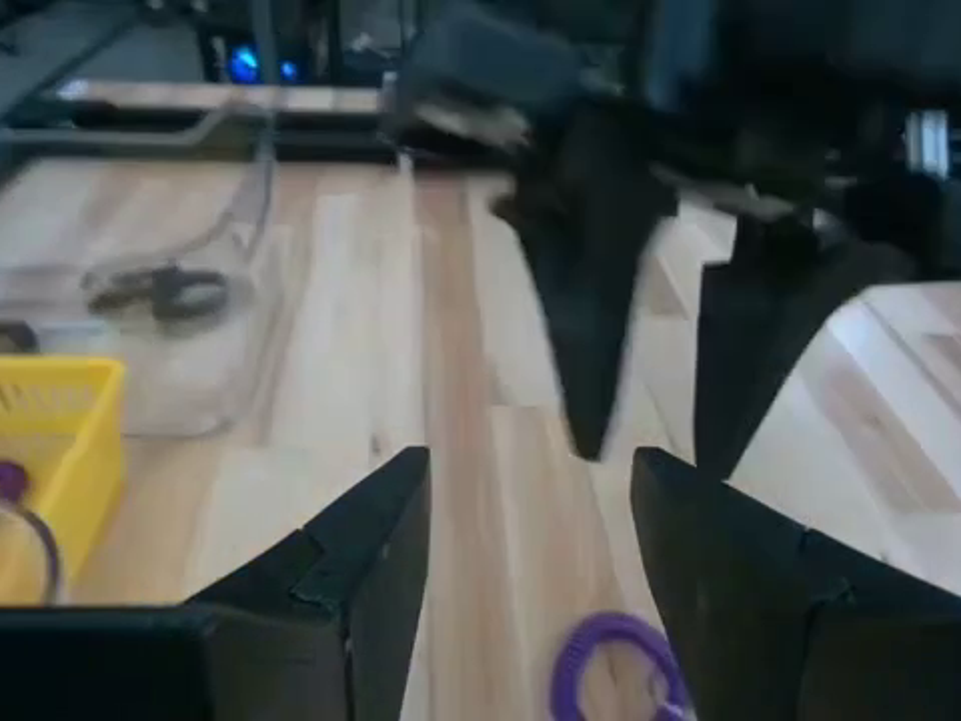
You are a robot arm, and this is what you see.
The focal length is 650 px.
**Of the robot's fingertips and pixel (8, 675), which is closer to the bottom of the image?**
pixel (8, 675)

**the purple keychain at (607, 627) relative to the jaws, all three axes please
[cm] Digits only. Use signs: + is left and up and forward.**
[-4.0, -12.6, 10.5]

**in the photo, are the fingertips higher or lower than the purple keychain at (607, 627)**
higher

